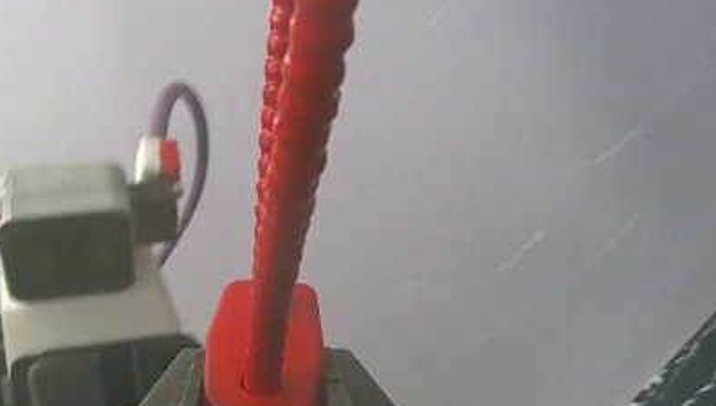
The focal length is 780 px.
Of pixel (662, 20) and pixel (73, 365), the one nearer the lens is pixel (73, 365).
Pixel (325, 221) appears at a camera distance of 71.2 cm.
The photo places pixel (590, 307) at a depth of 73.6 cm.
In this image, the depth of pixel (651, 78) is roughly 67.8 cm.
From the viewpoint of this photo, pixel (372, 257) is 72.2 cm away.
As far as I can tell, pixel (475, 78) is 67.7 cm from the camera.
